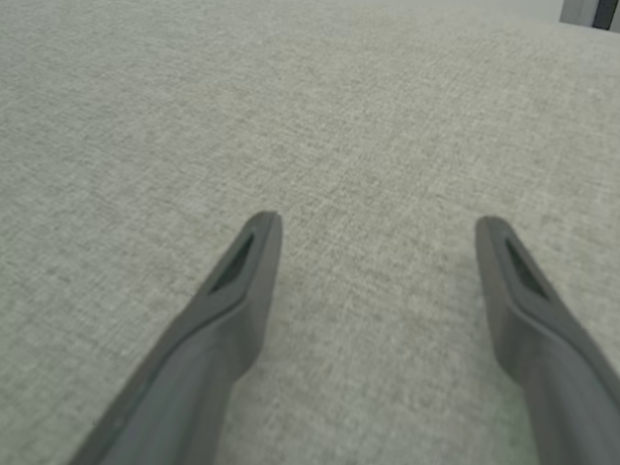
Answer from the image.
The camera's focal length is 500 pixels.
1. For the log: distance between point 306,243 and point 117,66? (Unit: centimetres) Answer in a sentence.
The direct distance between point 306,243 and point 117,66 works out to 12.5 centimeters.
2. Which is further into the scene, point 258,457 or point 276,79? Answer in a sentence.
Comparing point 276,79 and point 258,457, the more distant object is point 276,79.
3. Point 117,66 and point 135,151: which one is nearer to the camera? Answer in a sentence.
Comparing point 117,66 and point 135,151, the smaller distance from the camera belongs to point 135,151.
